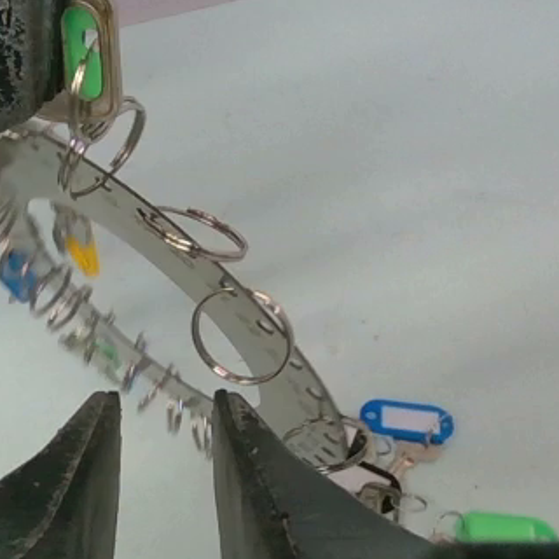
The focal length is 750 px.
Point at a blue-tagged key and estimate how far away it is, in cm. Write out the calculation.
Position in the image: (406, 421)
Endpoints: (359, 415), (453, 427)
Apparent size = sqrt((453 - 359)^2 + (427 - 415)^2) = 95 px
Physical size ≈ 4.9 cm
Depth = focal length * physical size / apparent size = 750 * 4.9 / 95 = 38.7 cm
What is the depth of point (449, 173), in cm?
52.3
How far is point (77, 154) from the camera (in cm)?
13.4
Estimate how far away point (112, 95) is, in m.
0.125
